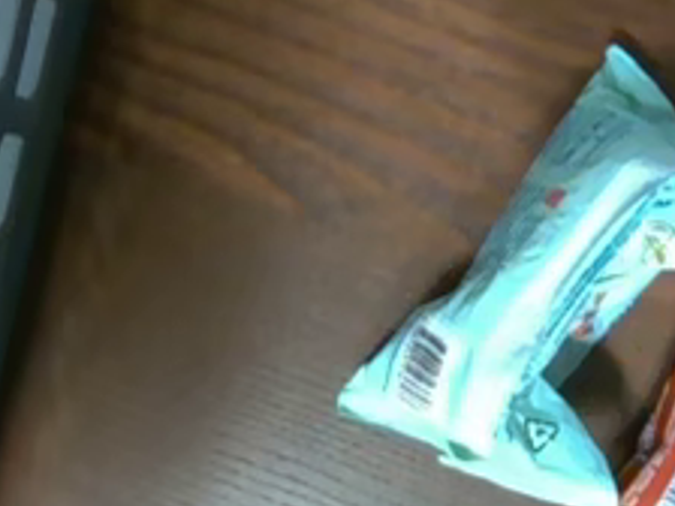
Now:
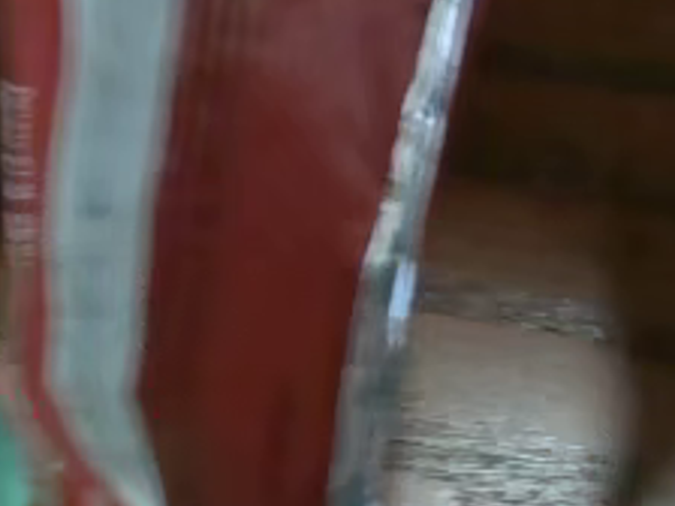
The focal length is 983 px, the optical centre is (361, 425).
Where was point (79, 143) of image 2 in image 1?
out of view
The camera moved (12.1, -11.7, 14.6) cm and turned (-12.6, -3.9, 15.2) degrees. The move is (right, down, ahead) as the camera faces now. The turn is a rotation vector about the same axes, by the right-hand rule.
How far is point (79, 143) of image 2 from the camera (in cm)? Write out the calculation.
Match in image 1: out of view, so can't triangulate
Depth by eye ≈ 6.9 cm
